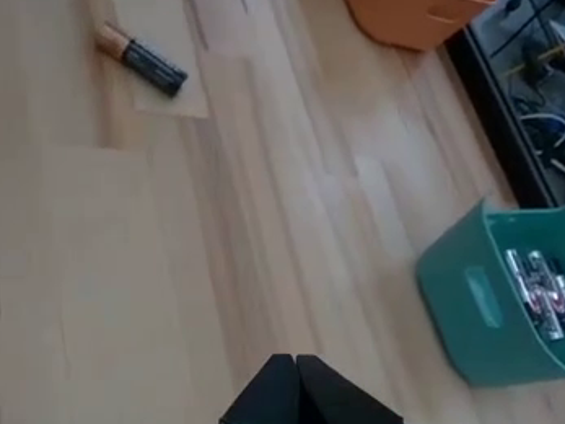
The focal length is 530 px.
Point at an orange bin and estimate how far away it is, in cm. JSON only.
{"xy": [409, 18], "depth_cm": 37.7}
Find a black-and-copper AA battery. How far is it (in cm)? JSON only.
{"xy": [121, 46], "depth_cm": 26.5}
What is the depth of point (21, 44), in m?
0.25
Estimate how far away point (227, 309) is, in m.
0.24
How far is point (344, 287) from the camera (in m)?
0.28
